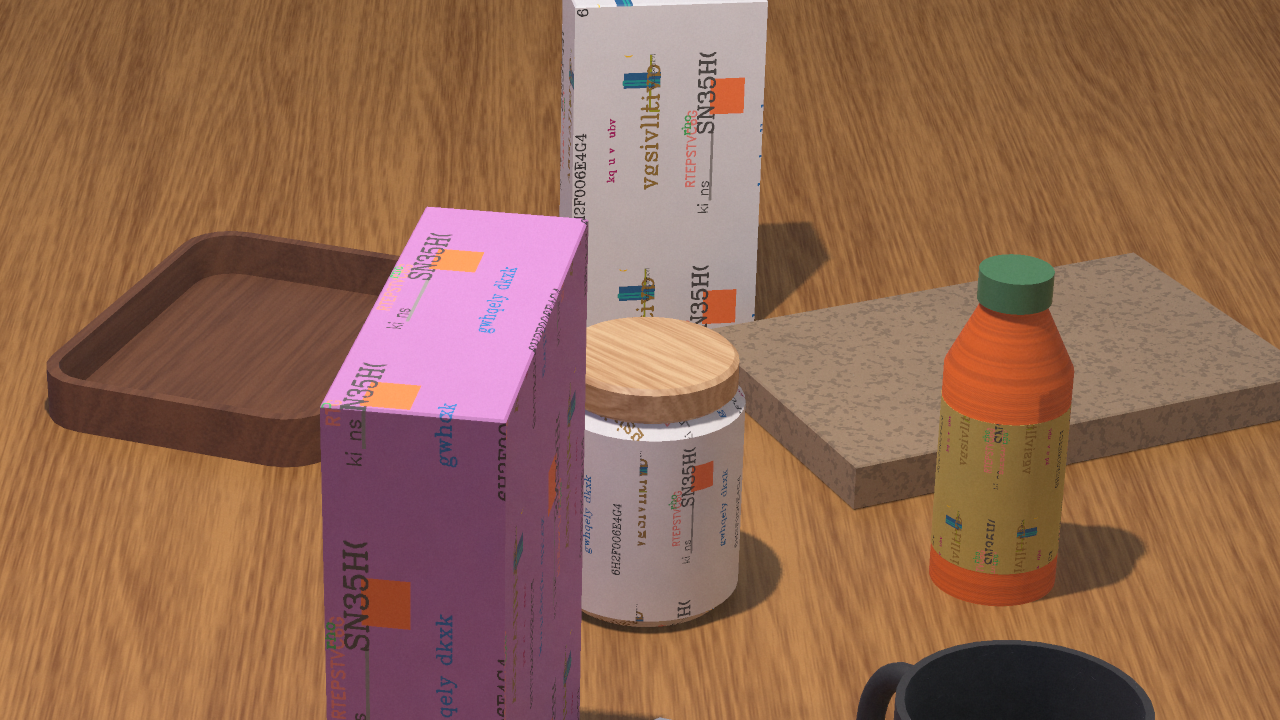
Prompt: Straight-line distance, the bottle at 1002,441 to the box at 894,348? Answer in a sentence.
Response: The estimated distance from the box at 894,348 to the bottle at 1002,441 is 0.21 metres.

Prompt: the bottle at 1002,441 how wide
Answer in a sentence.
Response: A gripper closing on the bottle at 1002,441 needs an opening of about 0.05 metres.

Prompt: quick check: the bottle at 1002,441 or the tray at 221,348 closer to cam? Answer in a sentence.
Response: Looking at the bottle at 1002,441 and the tray at 221,348, the camera sits closer to the bottle.

